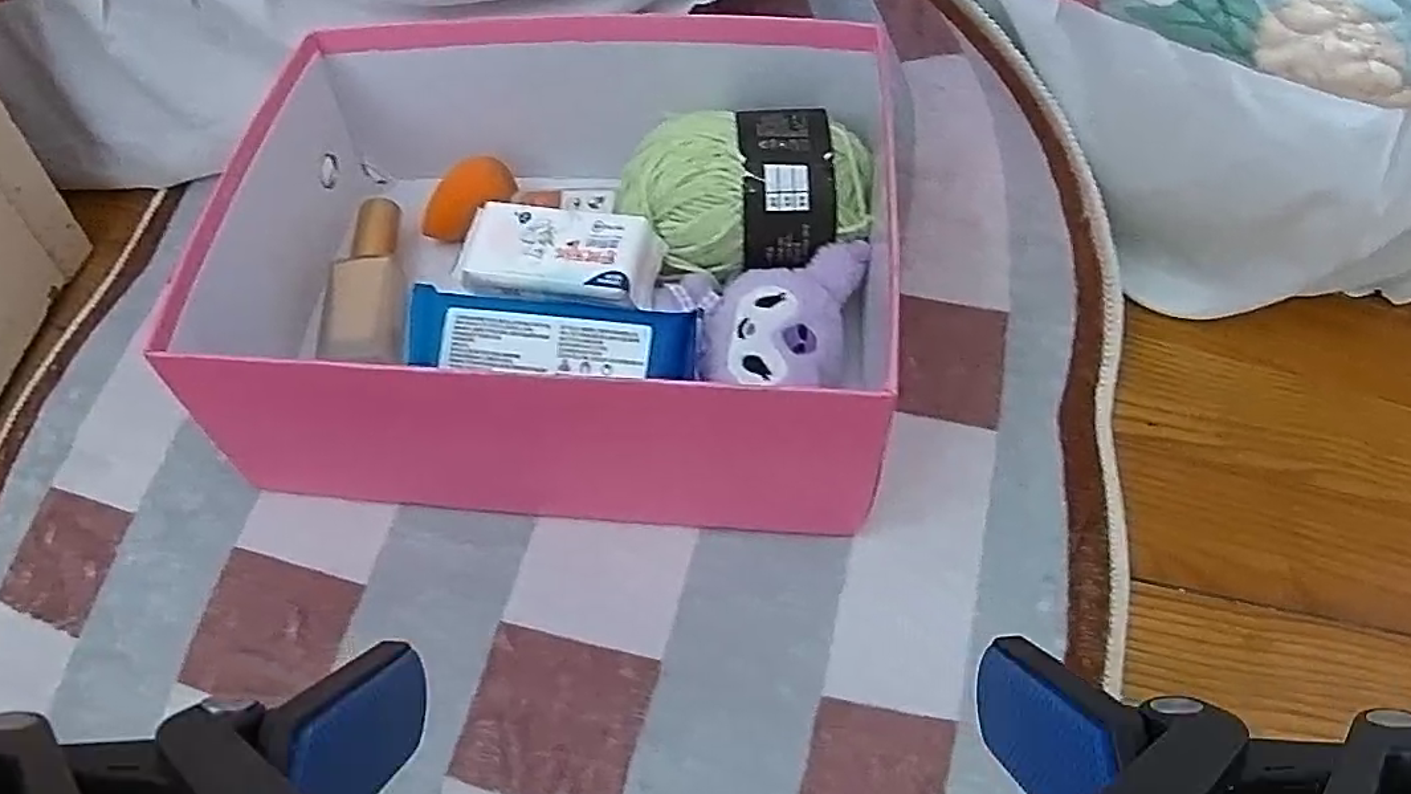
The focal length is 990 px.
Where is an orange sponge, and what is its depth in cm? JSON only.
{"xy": [467, 192], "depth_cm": 47.3}
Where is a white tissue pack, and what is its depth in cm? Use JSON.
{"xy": [561, 253], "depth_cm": 41.6}
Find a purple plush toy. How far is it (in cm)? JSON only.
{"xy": [786, 321], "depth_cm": 41.2}
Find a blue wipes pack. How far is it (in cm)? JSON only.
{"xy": [539, 336], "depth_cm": 40.9}
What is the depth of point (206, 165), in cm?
52.5
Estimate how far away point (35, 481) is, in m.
0.429
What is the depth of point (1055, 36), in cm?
38.7
